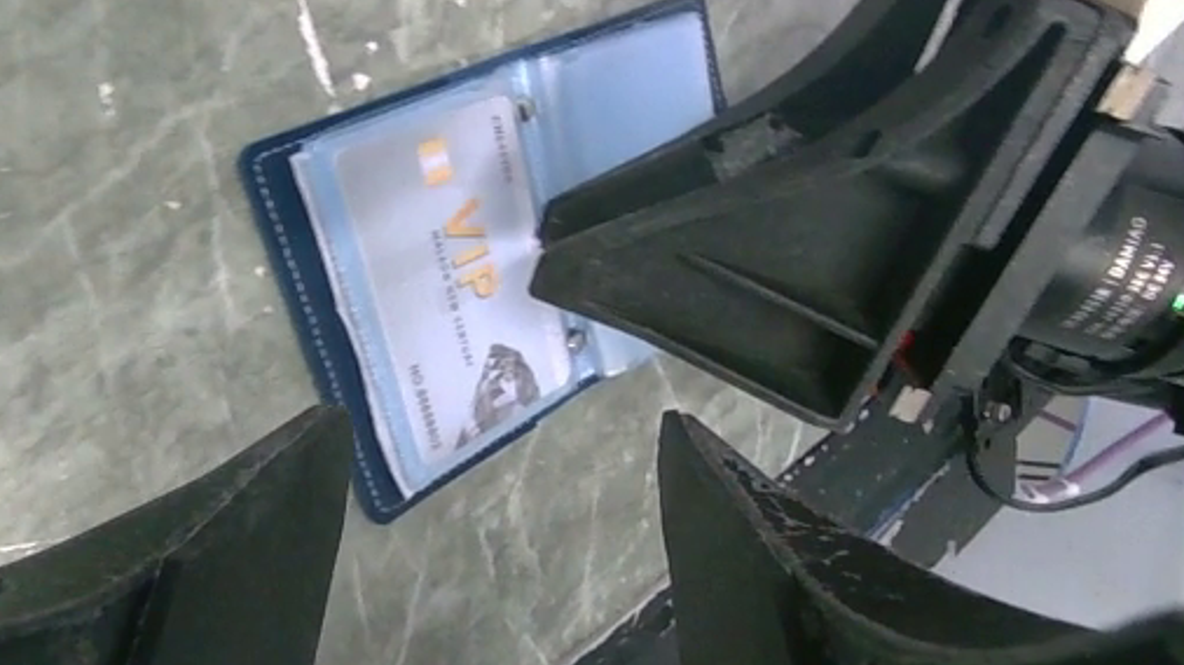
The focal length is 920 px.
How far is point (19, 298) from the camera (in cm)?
18.4
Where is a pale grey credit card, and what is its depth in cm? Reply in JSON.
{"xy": [438, 200], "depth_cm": 23.1}
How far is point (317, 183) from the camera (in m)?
0.213
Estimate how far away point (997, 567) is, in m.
0.515
